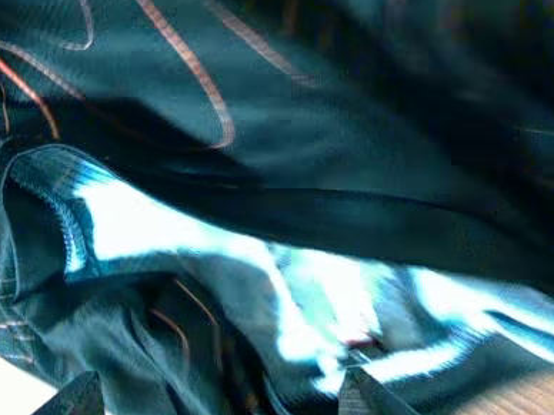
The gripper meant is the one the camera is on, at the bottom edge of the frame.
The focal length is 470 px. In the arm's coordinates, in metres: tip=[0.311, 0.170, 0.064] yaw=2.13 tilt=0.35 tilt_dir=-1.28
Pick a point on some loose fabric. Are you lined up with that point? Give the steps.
Loose fabric: pixel (196, 270)
Going straight down, the gripper lands at: (287, 278)
Offset right in the picture ≈ -0.032 m
Offset up in the picture ≈ -0.001 m
Picture right, in the arm's axes = (cos(yaw), sin(yaw)) = (cos(2.13), sin(2.13)) = (-0.531, 0.848)
Picture up, in the arm's axes = (-sin(yaw), cos(yaw)) = (-0.848, -0.531)
Move = offset right · picture right + offset up · picture up = -0.032 · (-0.531, 0.848) + (-0.001) · (-0.848, -0.531) = (0.018, -0.027) m
Goal = tip + move = (0.311, 0.170) + (0.018, -0.027) = (0.329, 0.143) m
Distance to move = √(0.018² + (-0.027)²) = 0.032 m
Lined up (within 0.02 m)? 0.032 ≥ 0.02, so no
